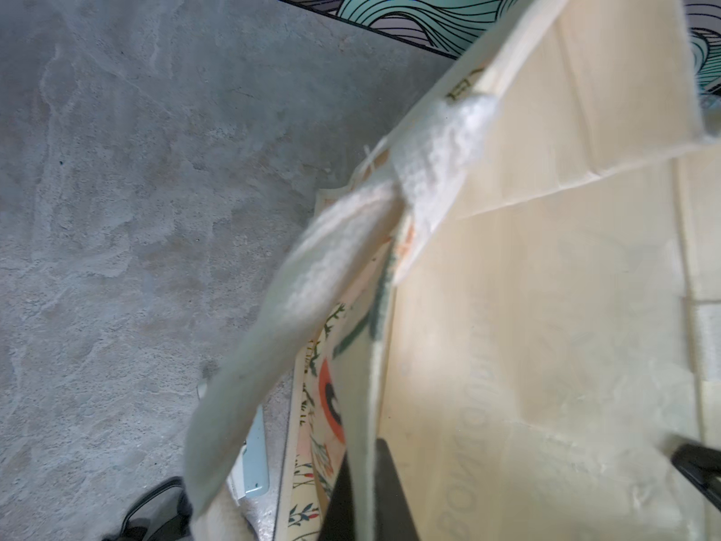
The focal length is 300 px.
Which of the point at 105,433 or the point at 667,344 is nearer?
the point at 667,344

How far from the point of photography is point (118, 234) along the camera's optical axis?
0.950 ft

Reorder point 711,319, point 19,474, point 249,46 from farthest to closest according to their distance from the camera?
point 249,46 → point 19,474 → point 711,319

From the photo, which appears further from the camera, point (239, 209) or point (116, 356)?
point (239, 209)

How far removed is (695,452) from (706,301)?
82mm

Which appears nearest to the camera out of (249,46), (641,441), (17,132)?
(641,441)

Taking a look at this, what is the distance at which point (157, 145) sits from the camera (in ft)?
1.04

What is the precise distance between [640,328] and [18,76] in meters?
0.55

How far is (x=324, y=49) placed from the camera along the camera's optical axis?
411 millimetres

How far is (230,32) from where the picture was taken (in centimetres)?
37.1

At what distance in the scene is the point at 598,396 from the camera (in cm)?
20.7

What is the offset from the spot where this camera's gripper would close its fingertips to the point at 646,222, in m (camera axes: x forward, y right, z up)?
(0.080, 0.165, 0.079)

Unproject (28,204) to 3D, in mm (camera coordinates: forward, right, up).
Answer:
(272, -296, 55)

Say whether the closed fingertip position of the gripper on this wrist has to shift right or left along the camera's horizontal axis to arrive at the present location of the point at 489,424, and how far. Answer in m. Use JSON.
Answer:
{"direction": "right", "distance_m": 0.096}

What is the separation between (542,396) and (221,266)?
0.31m

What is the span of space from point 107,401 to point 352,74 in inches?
17.41

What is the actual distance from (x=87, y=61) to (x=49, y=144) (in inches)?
3.68

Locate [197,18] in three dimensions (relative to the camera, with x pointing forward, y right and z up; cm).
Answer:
(36.0, -19.0, 27.5)

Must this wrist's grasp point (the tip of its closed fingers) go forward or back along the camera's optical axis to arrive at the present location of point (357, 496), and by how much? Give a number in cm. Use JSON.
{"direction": "back", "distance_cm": 2.8}

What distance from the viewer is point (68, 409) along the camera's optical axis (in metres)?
0.25

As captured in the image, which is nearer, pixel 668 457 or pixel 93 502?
pixel 668 457

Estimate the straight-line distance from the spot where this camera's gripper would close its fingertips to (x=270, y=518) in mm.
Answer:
264

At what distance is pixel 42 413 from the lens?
0.816 feet

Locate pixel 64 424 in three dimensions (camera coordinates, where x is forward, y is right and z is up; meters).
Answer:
(0.252, -0.248, -0.120)

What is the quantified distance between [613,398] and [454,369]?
105 mm

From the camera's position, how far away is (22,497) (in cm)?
23.5

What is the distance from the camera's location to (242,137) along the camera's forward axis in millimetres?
349
